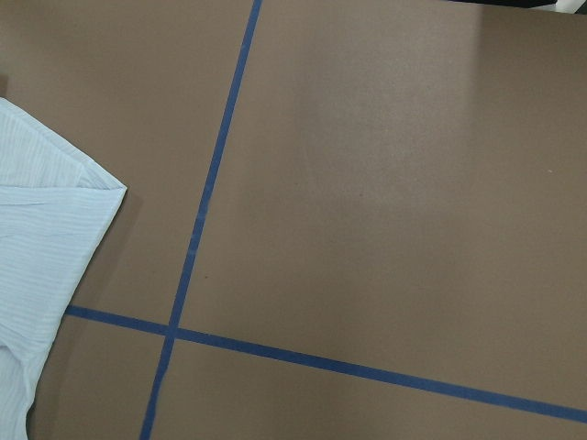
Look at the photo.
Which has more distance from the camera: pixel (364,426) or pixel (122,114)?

It's pixel (122,114).

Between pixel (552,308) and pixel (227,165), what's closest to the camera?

pixel (552,308)

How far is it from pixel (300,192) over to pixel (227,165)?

Somewhere around 3.3 inches.

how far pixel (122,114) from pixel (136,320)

approx 8.9 inches

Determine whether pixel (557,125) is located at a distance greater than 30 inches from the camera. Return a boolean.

False

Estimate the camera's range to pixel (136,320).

I'd say 16.4 inches.

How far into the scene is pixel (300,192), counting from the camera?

17.0 inches from the camera.

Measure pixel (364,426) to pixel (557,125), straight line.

I get 13.6 inches.

